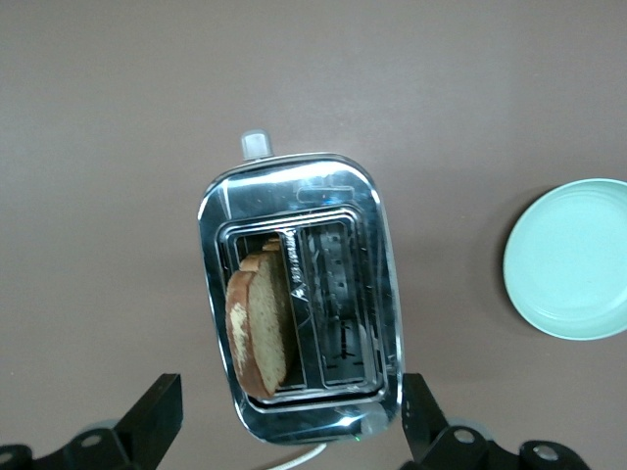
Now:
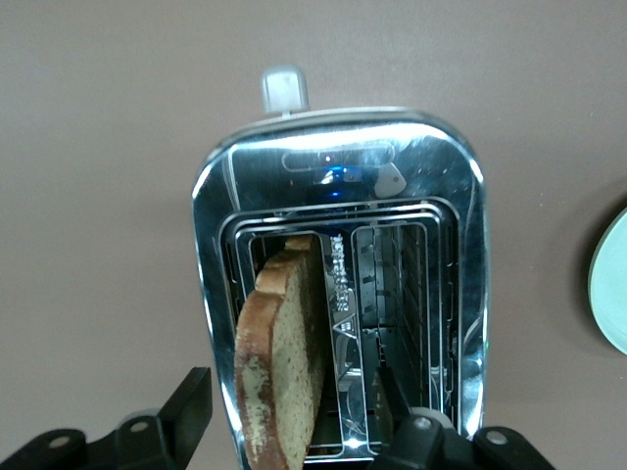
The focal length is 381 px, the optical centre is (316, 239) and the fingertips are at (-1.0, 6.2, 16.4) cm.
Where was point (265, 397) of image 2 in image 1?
[244, 328]
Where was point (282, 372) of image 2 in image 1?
[257, 317]
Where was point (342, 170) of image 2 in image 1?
[289, 192]
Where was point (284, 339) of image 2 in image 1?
[258, 298]
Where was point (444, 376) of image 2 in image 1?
[370, 327]
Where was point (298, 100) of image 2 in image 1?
[265, 150]
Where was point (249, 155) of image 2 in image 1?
[233, 185]
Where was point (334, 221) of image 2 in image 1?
[288, 224]
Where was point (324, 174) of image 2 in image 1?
[279, 194]
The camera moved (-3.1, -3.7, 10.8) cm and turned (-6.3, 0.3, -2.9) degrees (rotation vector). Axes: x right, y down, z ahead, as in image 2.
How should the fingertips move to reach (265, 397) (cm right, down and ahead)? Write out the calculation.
Match in image 1: (244, 328)
Lens distortion: small
Without the rotation = (244, 328) rotated by (6.3, -0.3, 2.9) degrees = (240, 281)
Disparity in y = 281 - 397 = -116 px
Pixels from centre = 281 - 239 = 42 px
Depth = (focal length * move down - pixels from centre * move ahead) / disparity = (381 * (-3.7) - 42 * 10.8) / (-116) = (-1409.7 - 453.6) / (-116) = -1863.3 / (-116) = 16.1 cm
Right of the camera = (x - centre x) * depth / focal length = (265 - 316) * 16.1 / 381 = -2.2 cm
Down from the camera = (y - centre y) * depth / focal length = (397 - 239) * 16.1 / 381 = 6.7 cm
Offset = (right, down, depth) - fingertips = (-2.2, 6.7, 16.1) - (-1.0, 6.2, 16.4) = (-1.2, 0.5, -0.3) cm
Between the fingers? yes
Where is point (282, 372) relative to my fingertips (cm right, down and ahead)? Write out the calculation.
Match in image 1: (257, 317)
Lens distortion: small
Without the rotation = (257, 317) rotated by (6.3, -0.3, 2.9) degrees = (253, 271)
Disparity in y = 271 - 372 = -101 px
Pixels from centre = 271 - 239 = 32 px
Depth = (focal length * move down - pixels from centre * move ahead) / disparity = (381 * (-3.7) - 32 * 10.8) / (-101) = (-1409.7 - 345.6) / (-101) = -1755.3 / (-101) = 17.4 cm
Right of the camera = (x - centre x) * depth / focal length = (282 - 316) * 17.4 / 381 = -1.6 cm
Down from the camera = (y - centre y) * depth / focal length = (372 - 239) * 17.4 / 381 = 6.1 cm
Offset = (right, down, depth) - fingertips = (-1.6, 6.1, 17.4) - (-1.0, 6.2, 16.4) = (-0.6, -0.1, 1.0) cm
Between the fingers? maybe
